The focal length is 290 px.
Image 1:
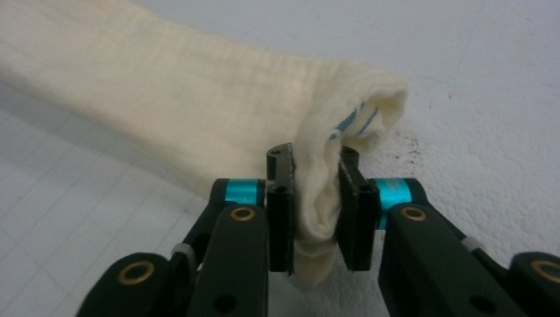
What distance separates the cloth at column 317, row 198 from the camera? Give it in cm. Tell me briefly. Roughly 8.4 centimeters.
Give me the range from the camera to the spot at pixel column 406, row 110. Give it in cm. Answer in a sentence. The spot at pixel column 406, row 110 sits about 12.6 centimeters away.
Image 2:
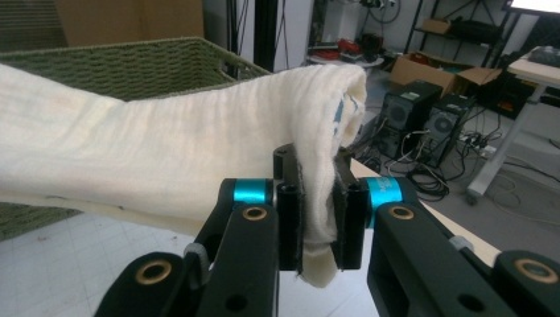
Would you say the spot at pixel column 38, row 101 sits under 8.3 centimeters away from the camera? no
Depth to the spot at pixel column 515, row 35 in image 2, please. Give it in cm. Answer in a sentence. The spot at pixel column 515, row 35 in image 2 sits about 230.6 centimeters away.
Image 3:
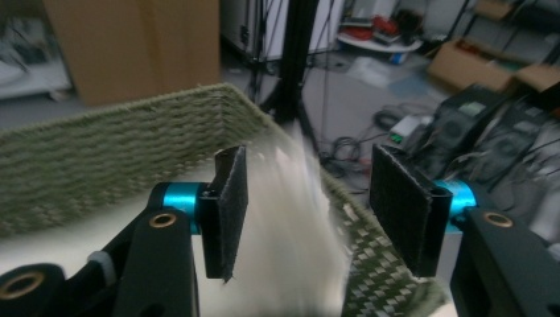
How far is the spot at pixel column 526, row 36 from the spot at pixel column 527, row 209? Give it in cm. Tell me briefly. ~168.2 centimeters
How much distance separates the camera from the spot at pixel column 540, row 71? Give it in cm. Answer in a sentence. I'd estimate 188.9 centimeters.
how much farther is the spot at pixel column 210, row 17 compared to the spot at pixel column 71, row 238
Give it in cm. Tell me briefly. 129.9 centimeters farther.
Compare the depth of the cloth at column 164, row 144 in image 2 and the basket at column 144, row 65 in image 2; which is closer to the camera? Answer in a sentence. It's the cloth.
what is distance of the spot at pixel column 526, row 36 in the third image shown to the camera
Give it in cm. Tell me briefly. Depth: 223.8 centimeters.
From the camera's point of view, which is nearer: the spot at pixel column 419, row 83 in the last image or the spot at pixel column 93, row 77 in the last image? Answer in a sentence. Pretty sure it's the spot at pixel column 93, row 77 in the last image.
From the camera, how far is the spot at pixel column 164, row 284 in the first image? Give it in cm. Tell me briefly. Estimated at 5.0 centimeters.
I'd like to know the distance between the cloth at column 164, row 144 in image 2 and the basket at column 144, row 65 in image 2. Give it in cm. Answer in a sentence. My estimate is 46.1 centimeters.
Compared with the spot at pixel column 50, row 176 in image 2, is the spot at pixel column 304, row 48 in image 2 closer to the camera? no
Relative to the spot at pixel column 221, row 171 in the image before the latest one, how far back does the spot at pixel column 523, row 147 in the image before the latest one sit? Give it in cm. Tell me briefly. Something like 175.4 centimeters.
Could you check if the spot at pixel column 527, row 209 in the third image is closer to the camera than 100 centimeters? no
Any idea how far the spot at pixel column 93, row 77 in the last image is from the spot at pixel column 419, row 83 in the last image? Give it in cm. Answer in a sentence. It's about 217.5 centimeters.
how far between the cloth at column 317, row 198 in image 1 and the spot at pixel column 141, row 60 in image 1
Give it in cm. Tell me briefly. Best guess: 11.6 centimeters.
